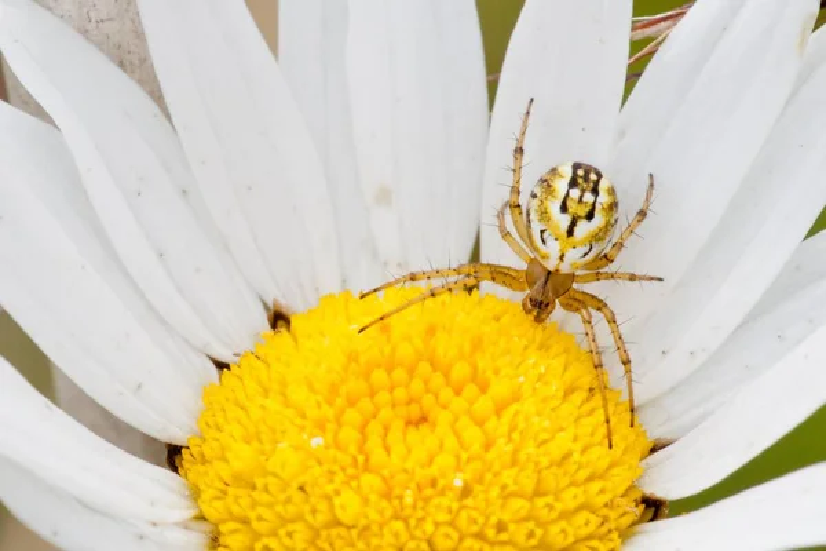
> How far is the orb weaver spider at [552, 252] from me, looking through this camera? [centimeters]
6.0 cm.
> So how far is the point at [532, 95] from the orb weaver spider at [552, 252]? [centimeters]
~0.6 cm
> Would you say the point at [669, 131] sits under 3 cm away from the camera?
nope
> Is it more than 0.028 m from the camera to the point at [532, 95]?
yep
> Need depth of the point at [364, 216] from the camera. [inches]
Its depth is about 2.4 in.
